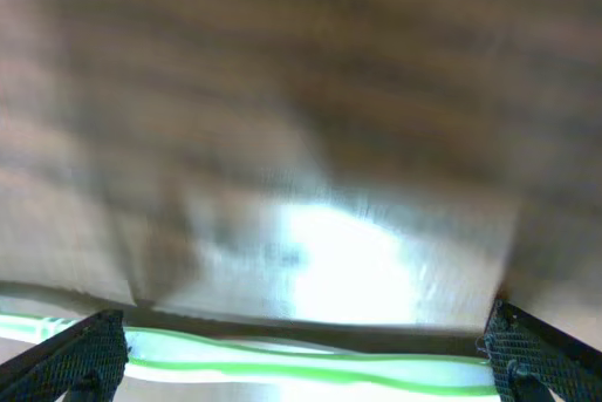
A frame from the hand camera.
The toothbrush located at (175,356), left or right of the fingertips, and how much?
Close to 34 millimetres left.
